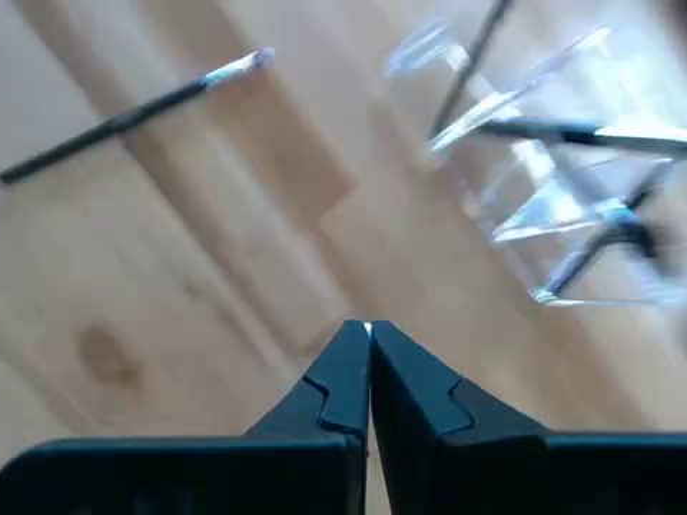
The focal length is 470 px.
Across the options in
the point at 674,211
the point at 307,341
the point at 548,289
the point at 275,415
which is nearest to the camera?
the point at 275,415

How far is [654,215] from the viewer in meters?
0.34

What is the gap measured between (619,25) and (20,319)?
16.67 inches

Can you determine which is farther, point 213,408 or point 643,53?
point 643,53

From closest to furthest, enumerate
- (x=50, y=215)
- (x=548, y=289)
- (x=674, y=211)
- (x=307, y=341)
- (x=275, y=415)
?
(x=275, y=415), (x=50, y=215), (x=307, y=341), (x=548, y=289), (x=674, y=211)

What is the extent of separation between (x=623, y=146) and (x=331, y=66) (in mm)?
158

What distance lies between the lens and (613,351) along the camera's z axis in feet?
1.04

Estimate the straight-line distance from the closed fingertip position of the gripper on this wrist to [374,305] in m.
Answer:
0.15

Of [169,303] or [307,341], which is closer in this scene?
[169,303]

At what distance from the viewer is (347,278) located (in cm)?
25.5

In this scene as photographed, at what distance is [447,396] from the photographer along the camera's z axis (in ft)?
0.23

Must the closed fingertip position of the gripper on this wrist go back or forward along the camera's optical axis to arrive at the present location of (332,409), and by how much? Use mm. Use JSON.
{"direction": "back", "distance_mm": 45}

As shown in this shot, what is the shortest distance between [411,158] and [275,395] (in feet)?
0.50

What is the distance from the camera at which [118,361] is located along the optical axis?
21.1 cm

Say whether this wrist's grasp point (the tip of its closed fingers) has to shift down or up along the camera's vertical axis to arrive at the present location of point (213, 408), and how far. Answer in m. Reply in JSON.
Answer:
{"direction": "down", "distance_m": 0.055}

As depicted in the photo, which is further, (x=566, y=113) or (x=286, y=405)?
(x=566, y=113)

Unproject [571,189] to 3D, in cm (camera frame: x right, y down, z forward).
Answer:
(15.3, -4.6, 31.6)

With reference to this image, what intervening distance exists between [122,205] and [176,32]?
0.305 ft

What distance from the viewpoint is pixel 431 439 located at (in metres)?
0.06

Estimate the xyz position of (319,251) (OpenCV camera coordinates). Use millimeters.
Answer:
(-13, -3, 250)

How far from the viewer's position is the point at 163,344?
0.717 ft

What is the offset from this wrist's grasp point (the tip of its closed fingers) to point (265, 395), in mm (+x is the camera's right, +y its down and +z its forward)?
(-47, 51, 125)

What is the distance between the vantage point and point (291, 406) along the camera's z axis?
0.07 meters

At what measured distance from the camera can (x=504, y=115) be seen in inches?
11.85

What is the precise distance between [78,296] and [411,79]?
216 millimetres

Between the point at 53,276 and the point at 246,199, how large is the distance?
0.10m

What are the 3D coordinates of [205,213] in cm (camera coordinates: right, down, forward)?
(-6.9, -2.2, 23.0)
